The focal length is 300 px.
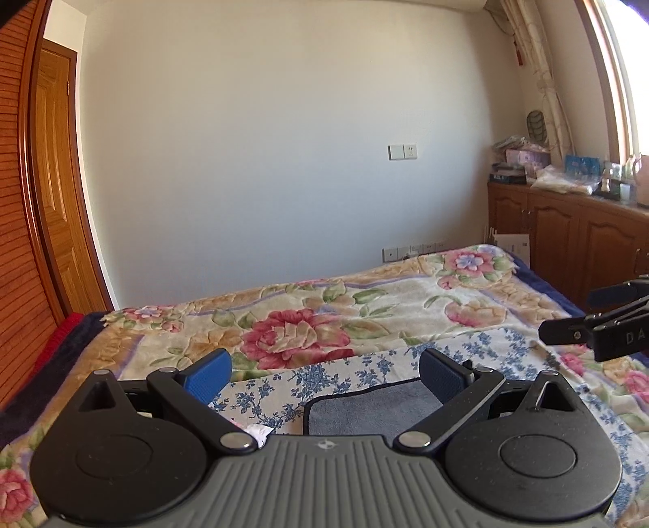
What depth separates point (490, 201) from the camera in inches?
67.80

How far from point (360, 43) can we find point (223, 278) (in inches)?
63.56

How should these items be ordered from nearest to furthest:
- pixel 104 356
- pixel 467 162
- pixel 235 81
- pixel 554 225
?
pixel 104 356 < pixel 554 225 < pixel 235 81 < pixel 467 162

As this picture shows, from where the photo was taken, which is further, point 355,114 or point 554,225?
point 355,114

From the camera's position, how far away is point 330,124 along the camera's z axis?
1.493 m

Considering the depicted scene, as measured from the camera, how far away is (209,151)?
1.457 metres

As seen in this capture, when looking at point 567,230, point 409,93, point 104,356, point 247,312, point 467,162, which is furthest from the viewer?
point 467,162

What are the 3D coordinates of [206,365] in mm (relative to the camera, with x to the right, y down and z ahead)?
(-51, 35, 116)

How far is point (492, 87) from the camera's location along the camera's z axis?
1.460m

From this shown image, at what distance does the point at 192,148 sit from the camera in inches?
56.40

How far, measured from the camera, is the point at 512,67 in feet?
4.575

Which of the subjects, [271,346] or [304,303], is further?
[304,303]

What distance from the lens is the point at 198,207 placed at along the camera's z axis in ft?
5.114

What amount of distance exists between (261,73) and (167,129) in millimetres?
606

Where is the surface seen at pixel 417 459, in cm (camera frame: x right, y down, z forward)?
(1.9, 3.7, 5.3)

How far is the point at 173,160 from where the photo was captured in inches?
56.63

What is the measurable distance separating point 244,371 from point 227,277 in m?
1.227

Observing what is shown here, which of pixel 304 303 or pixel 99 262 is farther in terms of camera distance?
pixel 99 262

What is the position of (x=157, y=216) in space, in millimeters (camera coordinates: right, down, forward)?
(-993, -377, 1537)

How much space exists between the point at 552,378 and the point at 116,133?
79.73 inches

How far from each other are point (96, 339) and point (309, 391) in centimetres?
63.6

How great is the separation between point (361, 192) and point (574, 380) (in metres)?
1.457

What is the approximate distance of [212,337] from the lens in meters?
0.761
